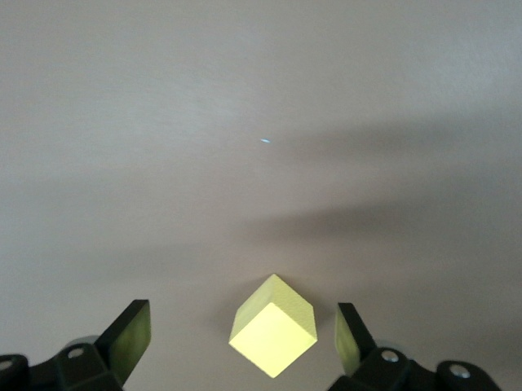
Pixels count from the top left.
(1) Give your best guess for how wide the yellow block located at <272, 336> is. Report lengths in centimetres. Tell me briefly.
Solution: Somewhere near 8 cm.
